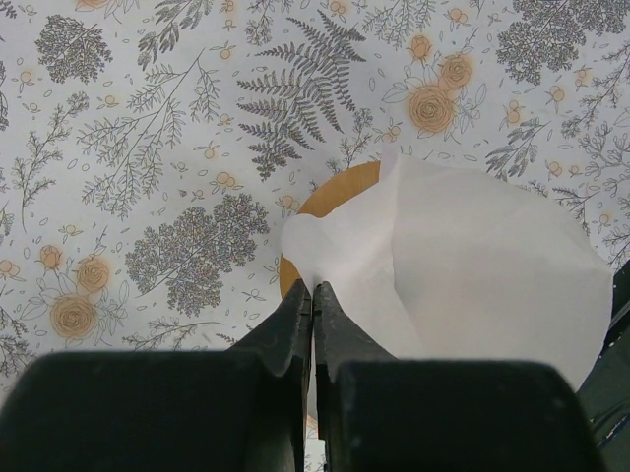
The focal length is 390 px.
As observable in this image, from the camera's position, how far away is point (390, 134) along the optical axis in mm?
344

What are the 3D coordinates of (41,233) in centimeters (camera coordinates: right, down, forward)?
(-23.9, -0.5, 33.0)

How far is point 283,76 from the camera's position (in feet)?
1.107

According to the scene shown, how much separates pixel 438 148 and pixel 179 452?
354mm

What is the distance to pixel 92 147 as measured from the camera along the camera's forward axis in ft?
1.084

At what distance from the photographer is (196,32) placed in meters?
0.332

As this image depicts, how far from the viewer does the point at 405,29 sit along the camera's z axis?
0.342 metres

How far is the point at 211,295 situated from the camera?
33.9 centimetres

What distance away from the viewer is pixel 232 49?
33.5cm

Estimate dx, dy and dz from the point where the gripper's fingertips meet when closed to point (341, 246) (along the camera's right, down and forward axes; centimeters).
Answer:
(1.1, -1.7, 0.0)

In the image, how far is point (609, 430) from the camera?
0.361m

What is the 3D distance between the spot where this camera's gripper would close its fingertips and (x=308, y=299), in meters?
0.029

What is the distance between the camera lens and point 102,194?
33.2 centimetres

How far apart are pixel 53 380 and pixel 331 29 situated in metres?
0.367

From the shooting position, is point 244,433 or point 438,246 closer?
point 244,433

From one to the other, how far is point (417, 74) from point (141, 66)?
244mm

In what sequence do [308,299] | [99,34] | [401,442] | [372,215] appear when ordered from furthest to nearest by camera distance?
[99,34] → [372,215] → [308,299] → [401,442]

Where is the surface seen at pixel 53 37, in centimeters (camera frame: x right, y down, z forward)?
(-22.6, -17.3, 32.6)

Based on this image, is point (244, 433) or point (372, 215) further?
point (372, 215)

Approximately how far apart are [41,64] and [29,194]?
0.368 feet

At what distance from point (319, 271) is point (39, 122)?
12.70 inches

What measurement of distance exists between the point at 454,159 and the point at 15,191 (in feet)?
1.271

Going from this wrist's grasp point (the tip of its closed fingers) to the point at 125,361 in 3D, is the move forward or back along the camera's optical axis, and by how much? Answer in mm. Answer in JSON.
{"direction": "back", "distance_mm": 116}

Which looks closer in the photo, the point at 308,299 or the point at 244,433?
the point at 244,433

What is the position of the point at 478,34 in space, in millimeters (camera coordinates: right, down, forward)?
(148, -187, 346)

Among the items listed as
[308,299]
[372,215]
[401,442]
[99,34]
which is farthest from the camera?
[99,34]

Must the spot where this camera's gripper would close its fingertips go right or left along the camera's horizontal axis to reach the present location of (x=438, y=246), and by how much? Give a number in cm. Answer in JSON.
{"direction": "right", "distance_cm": 5.4}
